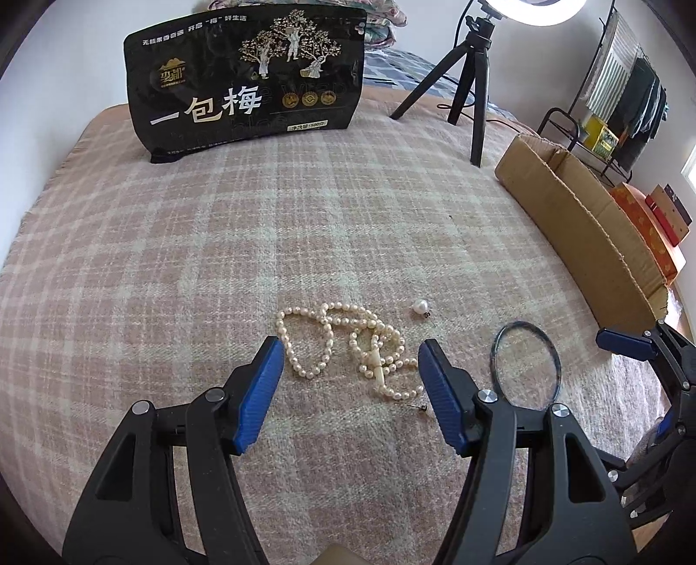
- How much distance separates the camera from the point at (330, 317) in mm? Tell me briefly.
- 144 mm, roughly.
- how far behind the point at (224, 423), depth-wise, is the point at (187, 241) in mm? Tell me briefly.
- by 92 mm
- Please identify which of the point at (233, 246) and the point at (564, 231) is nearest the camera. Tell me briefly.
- The point at (233, 246) is nearer the lens.
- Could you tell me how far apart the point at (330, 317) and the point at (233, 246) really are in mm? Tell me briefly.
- Somewhere around 78 mm.
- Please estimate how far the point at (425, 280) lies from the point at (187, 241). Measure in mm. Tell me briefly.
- My estimate is 160 mm.
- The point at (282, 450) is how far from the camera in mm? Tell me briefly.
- Somewhere near 102 mm.
